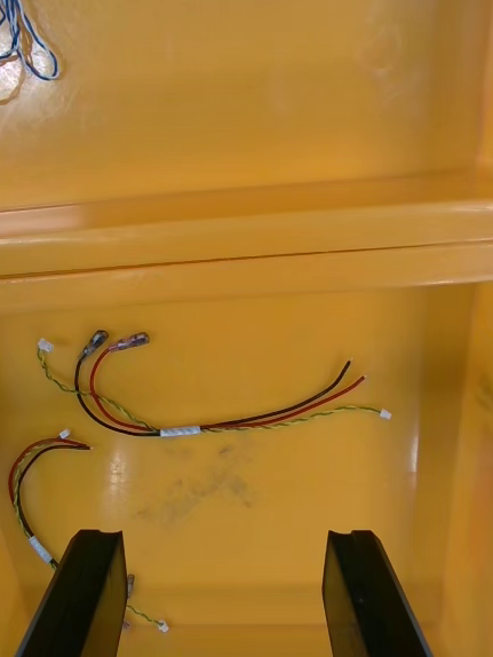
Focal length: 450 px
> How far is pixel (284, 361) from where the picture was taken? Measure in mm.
Maybe 250 millimeters.
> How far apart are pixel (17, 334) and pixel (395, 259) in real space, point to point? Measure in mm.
Around 202 millimeters.
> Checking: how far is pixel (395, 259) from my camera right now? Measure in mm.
166 millimeters, roughly.
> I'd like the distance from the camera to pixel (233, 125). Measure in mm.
Its depth is about 208 millimeters.
